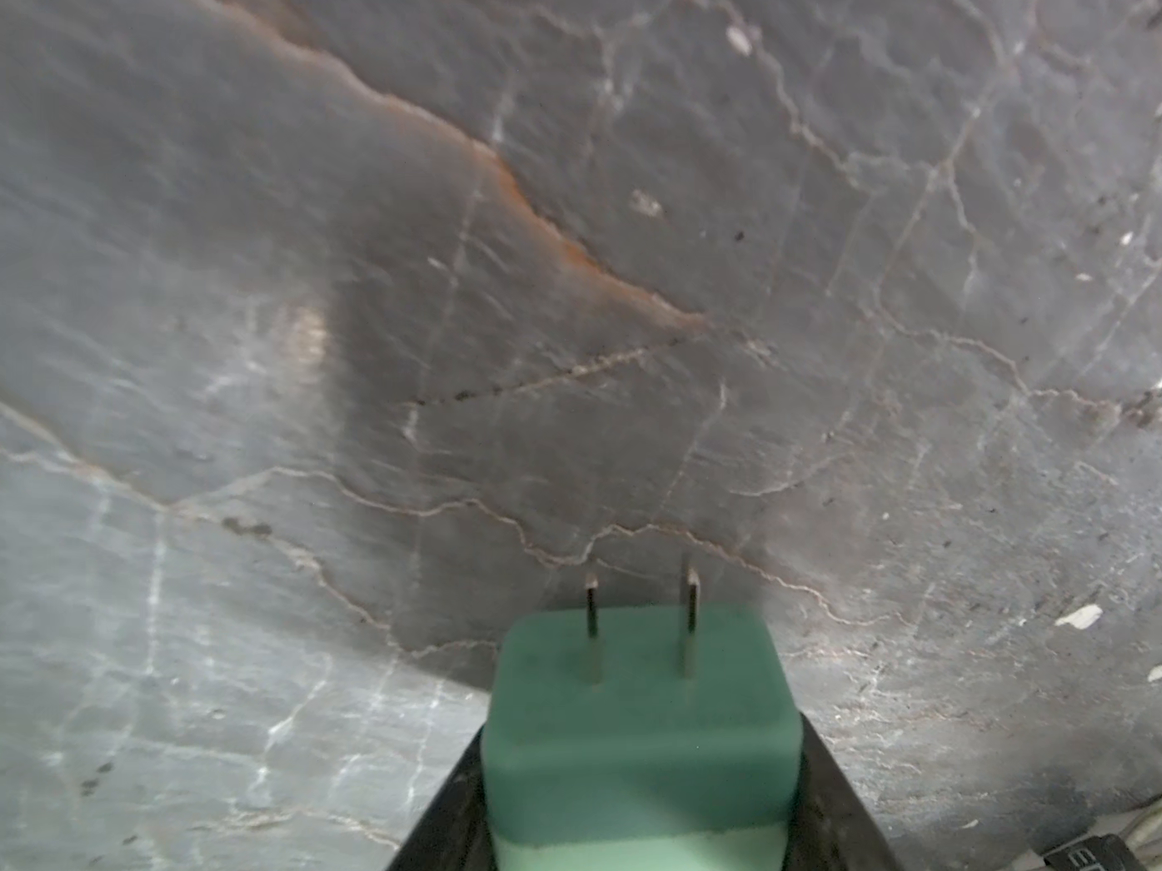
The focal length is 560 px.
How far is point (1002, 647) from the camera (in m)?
0.134
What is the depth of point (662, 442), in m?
0.085
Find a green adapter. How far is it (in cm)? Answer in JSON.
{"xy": [642, 728], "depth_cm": 7.1}
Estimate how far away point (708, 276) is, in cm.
7.4
